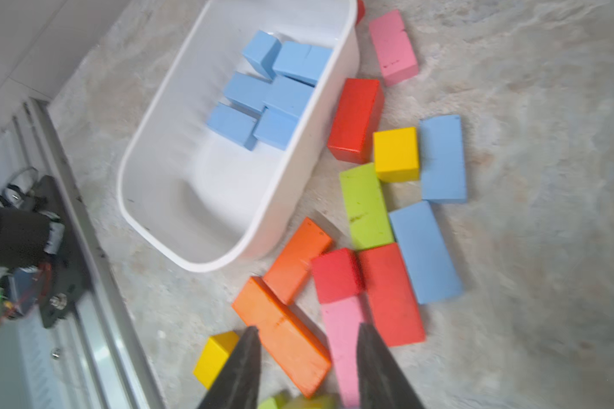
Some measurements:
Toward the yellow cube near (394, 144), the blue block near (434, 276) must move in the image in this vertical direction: up.
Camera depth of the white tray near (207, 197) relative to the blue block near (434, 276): farther.
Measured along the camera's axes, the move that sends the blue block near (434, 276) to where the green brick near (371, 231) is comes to 1.5 in left, 0.9 in up and 0.9 in forward.
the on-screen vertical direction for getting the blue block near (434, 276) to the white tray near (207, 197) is up
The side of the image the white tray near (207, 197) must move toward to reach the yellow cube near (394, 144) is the right.
